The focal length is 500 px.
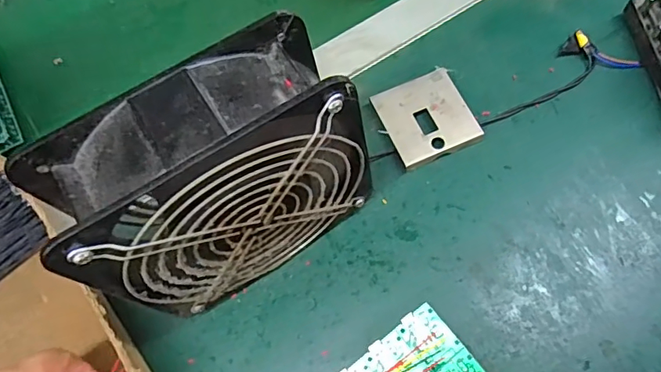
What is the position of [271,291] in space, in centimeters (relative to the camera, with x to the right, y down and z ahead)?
(-3.8, 7.1, 34.1)

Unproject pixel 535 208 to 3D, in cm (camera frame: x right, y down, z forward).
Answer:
(14.5, 1.6, 33.6)

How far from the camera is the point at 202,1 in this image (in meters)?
0.47

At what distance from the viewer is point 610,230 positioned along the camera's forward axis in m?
0.32

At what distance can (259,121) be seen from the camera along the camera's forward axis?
21.7cm

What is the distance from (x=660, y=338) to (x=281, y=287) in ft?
0.81

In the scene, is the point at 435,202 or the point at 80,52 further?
the point at 80,52

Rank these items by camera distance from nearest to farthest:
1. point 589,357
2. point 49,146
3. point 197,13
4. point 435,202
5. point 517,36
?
point 49,146
point 589,357
point 435,202
point 517,36
point 197,13

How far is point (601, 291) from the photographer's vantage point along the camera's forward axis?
1.007 ft

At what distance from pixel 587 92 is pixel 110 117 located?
0.33m

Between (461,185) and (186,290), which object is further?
(461,185)

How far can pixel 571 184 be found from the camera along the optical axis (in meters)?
0.34

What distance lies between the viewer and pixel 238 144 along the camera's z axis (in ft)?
0.73

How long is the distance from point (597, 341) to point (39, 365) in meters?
0.32

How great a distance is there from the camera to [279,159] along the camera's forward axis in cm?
24.3

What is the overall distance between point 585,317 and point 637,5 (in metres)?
0.25

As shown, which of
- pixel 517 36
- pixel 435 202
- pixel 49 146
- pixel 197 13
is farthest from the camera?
pixel 197 13

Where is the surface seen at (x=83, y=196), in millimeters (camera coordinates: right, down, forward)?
(-109, 5, 237)

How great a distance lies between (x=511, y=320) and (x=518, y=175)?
0.343 ft

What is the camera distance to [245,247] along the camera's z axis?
0.29 metres

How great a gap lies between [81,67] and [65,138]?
0.838 ft

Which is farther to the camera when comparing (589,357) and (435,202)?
(435,202)

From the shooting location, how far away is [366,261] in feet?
1.11
